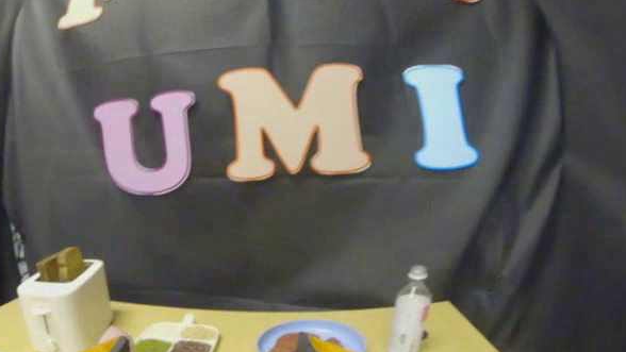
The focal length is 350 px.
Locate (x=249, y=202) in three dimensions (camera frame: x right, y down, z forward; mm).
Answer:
(-160, 77, 876)

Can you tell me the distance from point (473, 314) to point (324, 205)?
20.80 inches

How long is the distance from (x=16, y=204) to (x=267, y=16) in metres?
0.968

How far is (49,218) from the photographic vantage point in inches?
32.04

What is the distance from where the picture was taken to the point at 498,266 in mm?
789

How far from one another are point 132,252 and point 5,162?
0.513 meters

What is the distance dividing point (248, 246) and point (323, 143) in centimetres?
36.0

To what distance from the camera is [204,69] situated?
0.864 meters

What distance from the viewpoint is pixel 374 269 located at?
847mm

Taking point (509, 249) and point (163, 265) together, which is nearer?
point (509, 249)

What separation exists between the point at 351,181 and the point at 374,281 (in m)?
0.294

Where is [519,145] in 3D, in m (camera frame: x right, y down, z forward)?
(0.549, -0.103, 0.794)

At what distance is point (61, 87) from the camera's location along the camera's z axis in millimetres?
811

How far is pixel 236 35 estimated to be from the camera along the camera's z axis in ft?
2.832

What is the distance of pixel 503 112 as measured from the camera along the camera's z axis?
2.627ft

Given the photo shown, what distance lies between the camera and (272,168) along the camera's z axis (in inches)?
34.38

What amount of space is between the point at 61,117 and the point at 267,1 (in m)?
0.717

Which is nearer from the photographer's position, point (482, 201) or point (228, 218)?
point (482, 201)

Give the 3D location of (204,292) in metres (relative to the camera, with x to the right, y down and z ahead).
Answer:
(-0.290, 0.375, 0.885)

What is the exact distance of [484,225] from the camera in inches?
31.79
